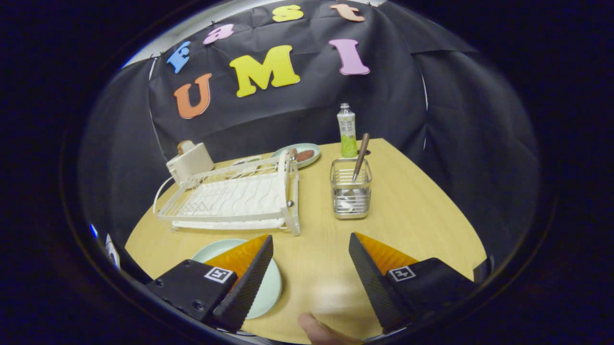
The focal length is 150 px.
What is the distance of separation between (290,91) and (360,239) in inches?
29.90

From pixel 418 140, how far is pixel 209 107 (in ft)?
4.069

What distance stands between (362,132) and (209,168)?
2.634 feet

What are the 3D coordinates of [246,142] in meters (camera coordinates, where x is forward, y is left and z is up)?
(0.771, 0.351, 0.213)

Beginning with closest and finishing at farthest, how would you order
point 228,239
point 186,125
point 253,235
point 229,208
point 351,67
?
1. point 228,239
2. point 253,235
3. point 229,208
4. point 351,67
5. point 186,125

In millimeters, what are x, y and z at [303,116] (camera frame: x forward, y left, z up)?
(704, 37, 340)

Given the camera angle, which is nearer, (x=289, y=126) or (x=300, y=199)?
(x=300, y=199)

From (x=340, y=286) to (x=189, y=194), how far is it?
2.070ft

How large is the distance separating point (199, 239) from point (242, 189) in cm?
22.4

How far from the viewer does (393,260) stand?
0.082m

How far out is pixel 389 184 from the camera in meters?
0.370

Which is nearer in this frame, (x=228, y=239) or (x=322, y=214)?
(x=228, y=239)

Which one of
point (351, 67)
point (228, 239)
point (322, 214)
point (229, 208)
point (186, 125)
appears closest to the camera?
point (228, 239)

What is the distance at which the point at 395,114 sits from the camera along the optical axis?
26.64 inches

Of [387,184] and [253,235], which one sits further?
[387,184]

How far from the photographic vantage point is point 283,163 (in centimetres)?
29.4

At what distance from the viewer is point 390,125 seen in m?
0.712

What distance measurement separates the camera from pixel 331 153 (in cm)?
60.8

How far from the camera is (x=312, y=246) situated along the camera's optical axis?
0.238m

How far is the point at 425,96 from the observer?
585 millimetres

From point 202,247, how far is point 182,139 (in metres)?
0.914

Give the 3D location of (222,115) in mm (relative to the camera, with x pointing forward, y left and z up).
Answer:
(680, 489, 387)

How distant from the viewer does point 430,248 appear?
168 millimetres
